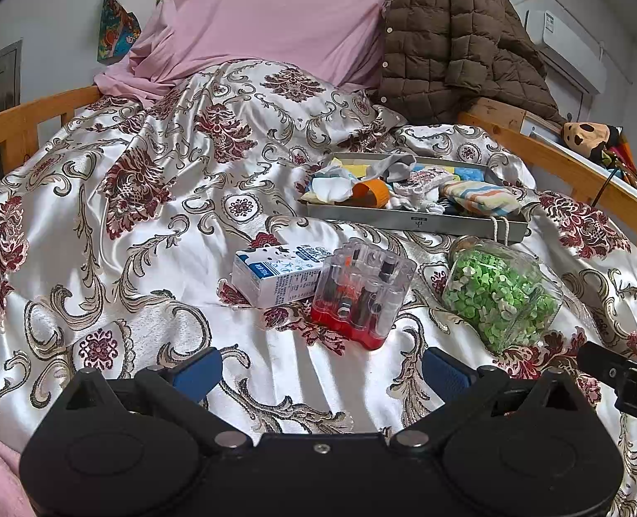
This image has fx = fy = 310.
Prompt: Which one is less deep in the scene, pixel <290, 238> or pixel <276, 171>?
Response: pixel <290, 238>

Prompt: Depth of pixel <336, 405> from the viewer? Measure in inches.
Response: 7.8

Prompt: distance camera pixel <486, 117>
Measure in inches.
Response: 29.1

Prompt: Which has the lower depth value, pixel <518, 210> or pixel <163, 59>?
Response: pixel <518, 210>

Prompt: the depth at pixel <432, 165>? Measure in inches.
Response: 24.4

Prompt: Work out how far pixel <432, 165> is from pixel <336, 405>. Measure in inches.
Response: 22.5

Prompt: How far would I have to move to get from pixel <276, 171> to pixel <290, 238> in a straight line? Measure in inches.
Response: 9.3

